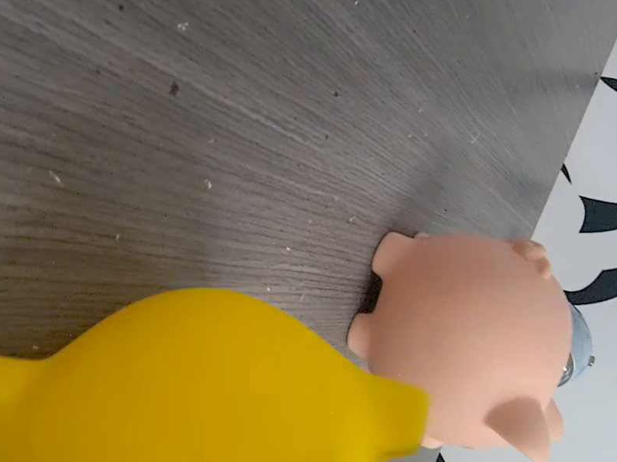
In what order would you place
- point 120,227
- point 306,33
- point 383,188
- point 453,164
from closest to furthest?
point 120,227, point 306,33, point 383,188, point 453,164

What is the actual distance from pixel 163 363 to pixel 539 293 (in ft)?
0.79

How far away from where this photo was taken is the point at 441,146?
0.35 metres

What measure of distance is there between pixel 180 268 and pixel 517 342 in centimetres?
18.3

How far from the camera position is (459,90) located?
346mm

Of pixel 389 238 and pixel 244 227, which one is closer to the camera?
pixel 244 227

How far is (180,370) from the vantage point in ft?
0.35

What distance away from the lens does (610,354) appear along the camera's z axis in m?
0.72

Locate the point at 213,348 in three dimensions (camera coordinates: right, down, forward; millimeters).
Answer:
(-21, 24, 114)

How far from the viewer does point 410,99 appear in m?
0.29

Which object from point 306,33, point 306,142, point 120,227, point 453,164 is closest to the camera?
point 120,227

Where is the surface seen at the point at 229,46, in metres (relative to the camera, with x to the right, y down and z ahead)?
(-0.027, -0.057, 0.167)

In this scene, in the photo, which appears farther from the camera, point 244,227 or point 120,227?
point 244,227

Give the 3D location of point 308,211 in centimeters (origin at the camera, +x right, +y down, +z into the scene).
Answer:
(-0.2, -0.9, 24.5)

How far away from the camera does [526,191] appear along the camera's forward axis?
60.2 centimetres

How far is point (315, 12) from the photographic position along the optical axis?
0.20 metres

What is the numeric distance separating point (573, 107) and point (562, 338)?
16.05 inches

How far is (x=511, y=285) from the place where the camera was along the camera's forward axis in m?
0.30

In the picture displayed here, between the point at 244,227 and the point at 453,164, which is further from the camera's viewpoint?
the point at 453,164

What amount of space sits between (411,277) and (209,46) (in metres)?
0.19

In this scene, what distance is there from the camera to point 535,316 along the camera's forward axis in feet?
0.97

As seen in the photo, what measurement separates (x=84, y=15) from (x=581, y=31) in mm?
543

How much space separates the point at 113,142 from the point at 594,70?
65.6 centimetres
